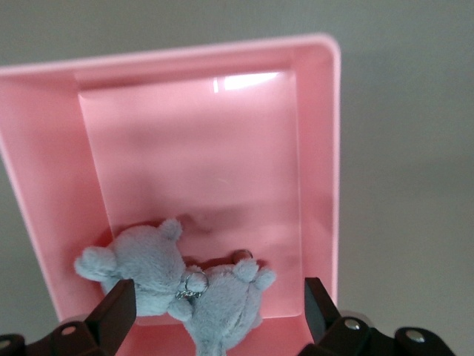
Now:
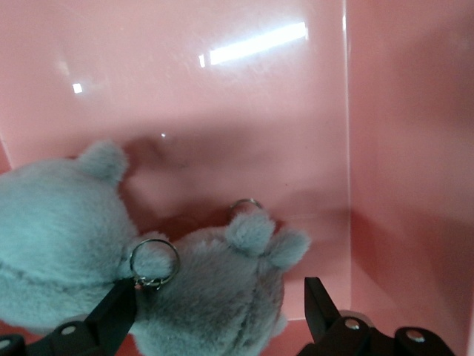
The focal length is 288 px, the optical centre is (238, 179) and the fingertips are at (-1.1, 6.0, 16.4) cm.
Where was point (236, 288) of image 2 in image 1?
[237, 298]
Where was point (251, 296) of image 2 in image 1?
[244, 302]
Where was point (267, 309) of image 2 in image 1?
[252, 310]
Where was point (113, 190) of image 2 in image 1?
[176, 244]
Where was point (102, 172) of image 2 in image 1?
[171, 235]
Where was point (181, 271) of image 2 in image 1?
[210, 288]
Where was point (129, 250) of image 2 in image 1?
[185, 277]
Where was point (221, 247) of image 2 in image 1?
[231, 277]
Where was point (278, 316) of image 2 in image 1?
[257, 314]
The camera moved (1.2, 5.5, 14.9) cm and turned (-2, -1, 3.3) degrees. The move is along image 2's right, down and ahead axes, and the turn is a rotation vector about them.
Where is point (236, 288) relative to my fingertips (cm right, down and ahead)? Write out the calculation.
Same point in image 1: (237, 298)
Lens distortion: small, but the parallax is too slight for a reliable depth
Estimated depth ≈ 14.6 cm
Right of the camera = (x − centre x) × depth / focal length = (236 − 238) × 14.6 / 288 = -0.1 cm
Down from the camera = (y − centre y) × depth / focal length = (288 − 179) × 14.6 / 288 = 5.5 cm
Offset = (right, down, depth) − fingertips = (-0.1, 5.5, 14.6) − (-1.1, 6.0, 16.4) = (1.0, -0.5, -1.8) cm
Between the fingers? yes
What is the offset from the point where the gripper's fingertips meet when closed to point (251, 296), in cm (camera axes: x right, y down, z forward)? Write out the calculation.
Same point in image 1: (244, 302)
Lens distortion: small
Without the rotation = (244, 302) rotated by (2, 1, -3.3) degrees = (256, 290)
Parallax in y = 290 − 296 = -6 px, too small to triangulate
Estimated depth ≈ 14.8 cm
Right of the camera = (x − centre x) × depth / focal length = (251 − 238) × 14.8 / 288 = 0.7 cm
Down from the camera = (y − centre y) × depth / focal length = (296 − 179) × 14.8 / 288 = 6.0 cm
Offset = (right, down, depth) − fingertips = (0.7, 6.0, 14.8) − (-1.1, 6.0, 16.4) = (1.8, 0.0, -1.6) cm
Between the fingers? yes
